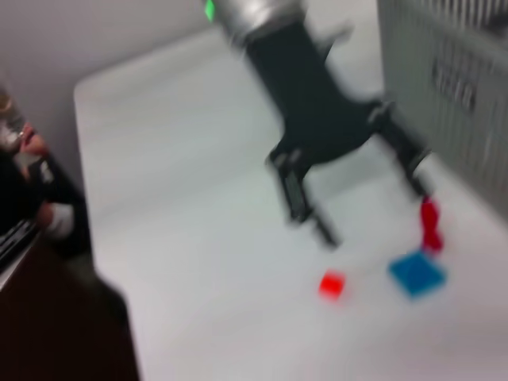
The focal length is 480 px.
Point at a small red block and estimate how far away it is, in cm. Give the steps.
Position in the image: (332, 282)
Opposite edges: (321, 279), (343, 289)
Size in pixels = √((343 − 321)² + (289 − 279)²) = 24 px
Actual size ≈ 1.9 cm
Depth = focal length × actual size ÷ size in pixels = 480 × 1.9 ÷ 24 = 38.0 cm
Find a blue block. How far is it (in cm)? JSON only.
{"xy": [417, 274], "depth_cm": 37.3}
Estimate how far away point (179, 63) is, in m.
0.716
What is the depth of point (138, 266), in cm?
46.5
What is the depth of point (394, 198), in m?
0.442
